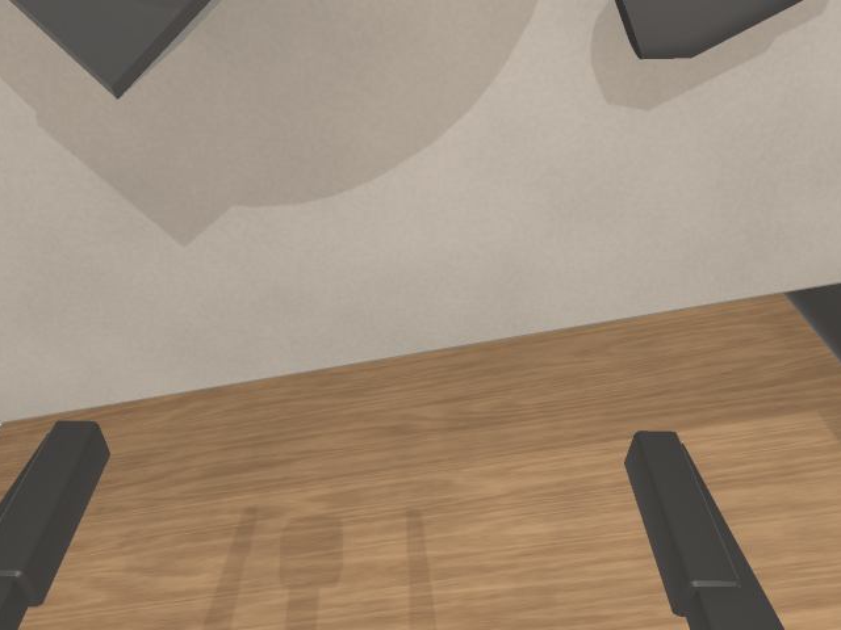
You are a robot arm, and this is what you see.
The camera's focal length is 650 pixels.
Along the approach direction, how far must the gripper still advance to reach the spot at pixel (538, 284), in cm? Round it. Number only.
3

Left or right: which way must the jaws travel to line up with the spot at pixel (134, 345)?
left

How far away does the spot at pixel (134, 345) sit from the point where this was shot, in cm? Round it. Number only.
13

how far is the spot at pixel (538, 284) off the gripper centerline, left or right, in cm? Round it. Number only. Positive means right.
+3

